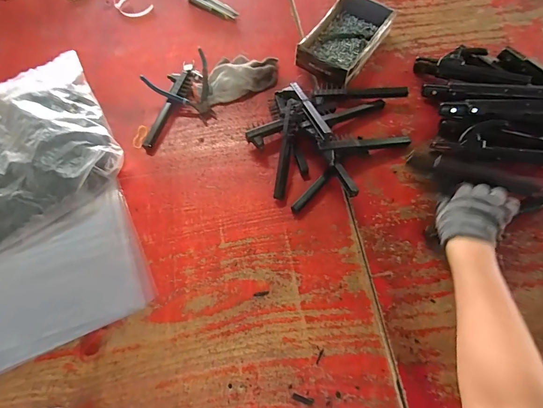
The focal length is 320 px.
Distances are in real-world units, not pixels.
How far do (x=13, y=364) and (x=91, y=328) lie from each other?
11.7 cm

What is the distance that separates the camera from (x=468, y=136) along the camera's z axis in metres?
0.563

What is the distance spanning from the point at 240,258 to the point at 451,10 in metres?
0.727

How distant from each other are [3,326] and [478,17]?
3.543 feet

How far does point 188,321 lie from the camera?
1.608 ft

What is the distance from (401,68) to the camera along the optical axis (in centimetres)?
66.7

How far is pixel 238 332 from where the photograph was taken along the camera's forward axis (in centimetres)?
48.3

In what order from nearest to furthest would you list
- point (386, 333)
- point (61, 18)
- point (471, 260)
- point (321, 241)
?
point (471, 260) < point (386, 333) < point (321, 241) < point (61, 18)

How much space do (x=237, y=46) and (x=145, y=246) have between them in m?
0.485

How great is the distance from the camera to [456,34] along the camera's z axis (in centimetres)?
69.7

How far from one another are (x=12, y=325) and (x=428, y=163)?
704 mm

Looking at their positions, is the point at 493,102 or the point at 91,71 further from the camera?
the point at 91,71

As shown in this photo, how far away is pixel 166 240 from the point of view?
0.542 m

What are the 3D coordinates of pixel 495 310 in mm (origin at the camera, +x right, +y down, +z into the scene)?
(254, 120, 363)

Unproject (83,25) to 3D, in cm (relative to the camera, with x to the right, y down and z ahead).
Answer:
(-44.6, -42.1, 75.9)

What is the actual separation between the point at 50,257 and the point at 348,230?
497 mm

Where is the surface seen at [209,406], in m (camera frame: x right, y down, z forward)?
(-0.087, 0.282, 0.446)

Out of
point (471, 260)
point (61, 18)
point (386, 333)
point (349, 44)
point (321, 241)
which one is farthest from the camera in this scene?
point (61, 18)

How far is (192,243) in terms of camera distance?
539mm

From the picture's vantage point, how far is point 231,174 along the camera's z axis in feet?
1.935

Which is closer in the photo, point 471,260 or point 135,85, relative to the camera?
point 471,260

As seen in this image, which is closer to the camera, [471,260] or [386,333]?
[471,260]

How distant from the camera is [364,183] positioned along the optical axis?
1.855 feet
